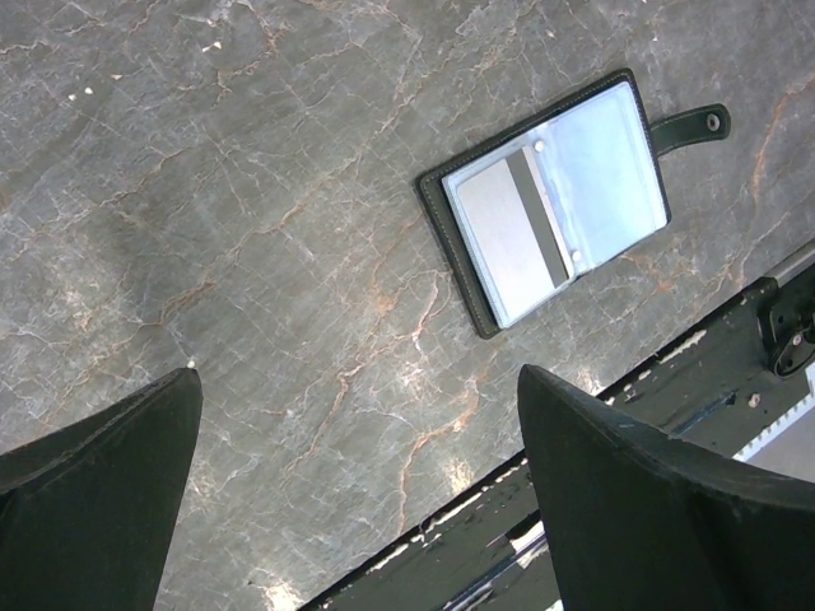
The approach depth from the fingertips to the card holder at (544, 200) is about 16.9 cm.
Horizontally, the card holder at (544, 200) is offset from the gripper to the right.
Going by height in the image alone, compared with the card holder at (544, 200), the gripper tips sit lower.
